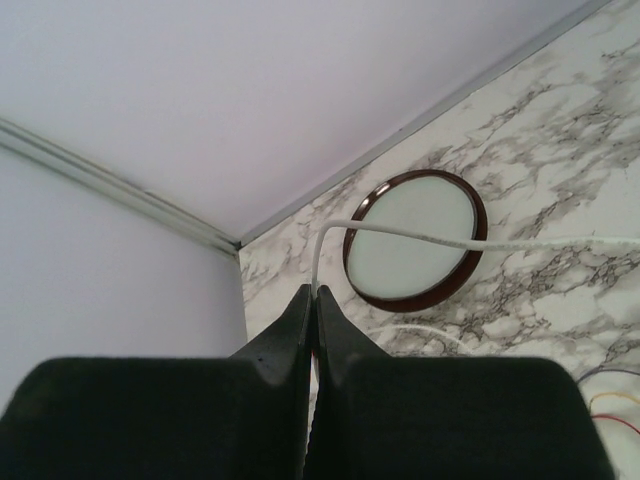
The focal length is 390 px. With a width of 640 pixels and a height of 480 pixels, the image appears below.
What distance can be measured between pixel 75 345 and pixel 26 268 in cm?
11.1

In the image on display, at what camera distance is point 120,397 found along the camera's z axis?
0.031 metres

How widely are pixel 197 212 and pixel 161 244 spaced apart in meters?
0.100

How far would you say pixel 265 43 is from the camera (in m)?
0.512

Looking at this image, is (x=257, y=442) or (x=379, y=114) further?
(x=379, y=114)

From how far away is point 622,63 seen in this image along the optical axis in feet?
1.526

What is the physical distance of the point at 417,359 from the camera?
0.033 metres

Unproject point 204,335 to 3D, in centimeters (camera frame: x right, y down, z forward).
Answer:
(-19.2, 15.7, 65.1)

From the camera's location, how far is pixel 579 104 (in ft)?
1.564

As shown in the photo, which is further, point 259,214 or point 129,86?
point 259,214

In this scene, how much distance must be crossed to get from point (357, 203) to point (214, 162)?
247mm

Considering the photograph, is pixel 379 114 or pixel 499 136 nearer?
pixel 499 136

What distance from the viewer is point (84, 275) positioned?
1.733 feet

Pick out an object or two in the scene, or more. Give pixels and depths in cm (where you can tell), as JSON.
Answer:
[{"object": "white tie", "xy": [420, 236]}, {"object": "round dark-rimmed dish", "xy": [400, 265], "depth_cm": 51.6}]

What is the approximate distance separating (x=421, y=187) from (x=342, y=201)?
0.511ft

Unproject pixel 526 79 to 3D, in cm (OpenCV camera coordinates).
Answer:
(28.5, -22.3, 53.5)

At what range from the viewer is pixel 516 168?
0.494m

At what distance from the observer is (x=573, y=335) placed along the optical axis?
39.0 cm
